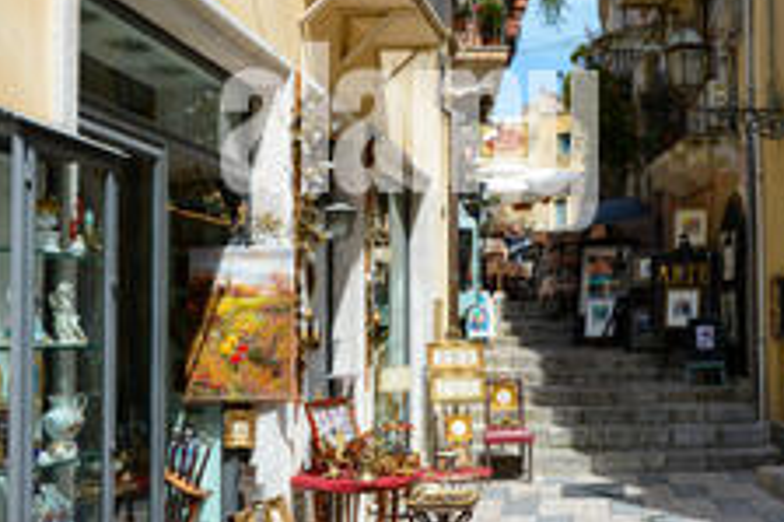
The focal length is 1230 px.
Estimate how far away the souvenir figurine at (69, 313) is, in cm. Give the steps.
Endpoints: (58, 281), (73, 346)
Actual size ≈ 23.6 cm
Size in pixels = √((73 - 58)² + (346 - 281)²) = 67 px
Depth = focal length · actual size / size in pixels = 1230 · 23.6 / 67 = 433.3 cm
